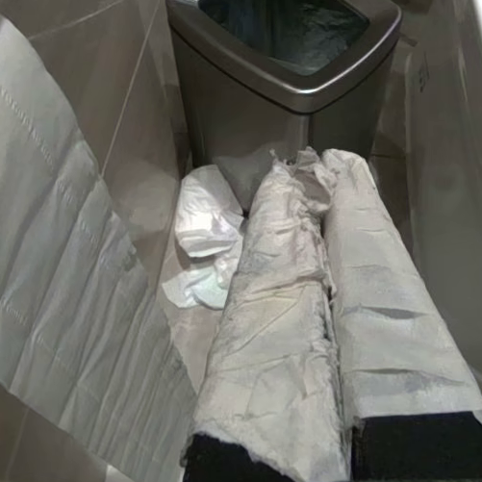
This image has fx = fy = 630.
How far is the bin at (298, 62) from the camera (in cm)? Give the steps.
Actual span ≈ 25.6 cm
Edges: (180, 84), (395, 45)
Apparent span = √((395 - 180)² + (84 - 45)²) = 219 px
Distance from the camera = focal length · actual span / apparent span = 630 · 25.6 / 219 = 73.6 cm
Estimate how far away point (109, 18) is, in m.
0.574
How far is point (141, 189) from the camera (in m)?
0.736
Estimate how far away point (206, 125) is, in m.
0.799
